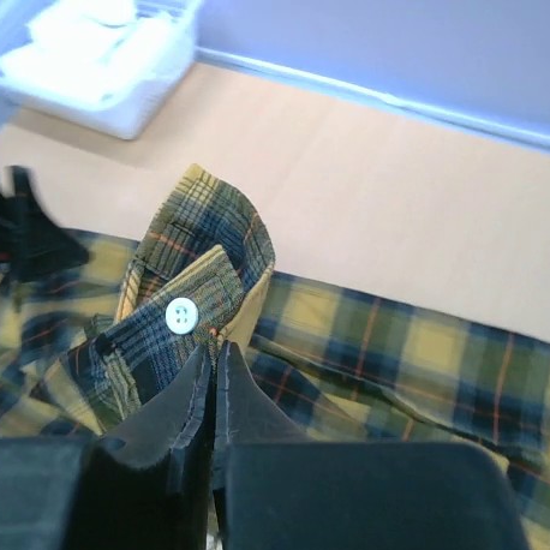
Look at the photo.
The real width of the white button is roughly 1 cm.
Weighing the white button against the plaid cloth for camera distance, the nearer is the white button.
